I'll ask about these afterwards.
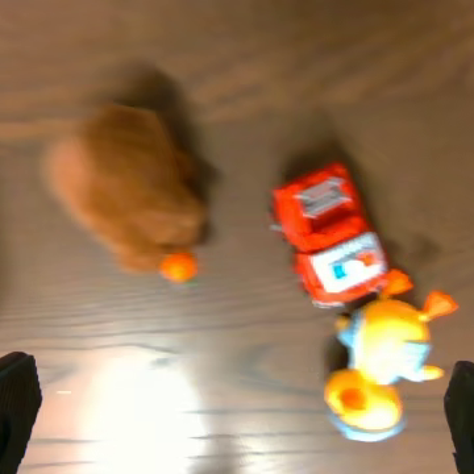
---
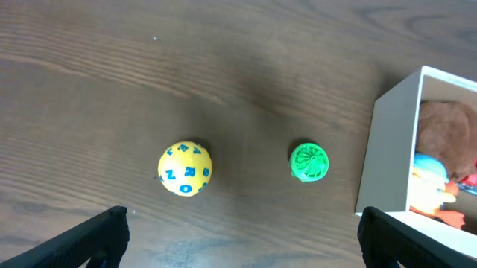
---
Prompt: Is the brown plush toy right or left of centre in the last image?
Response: right

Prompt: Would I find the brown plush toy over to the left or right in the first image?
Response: left

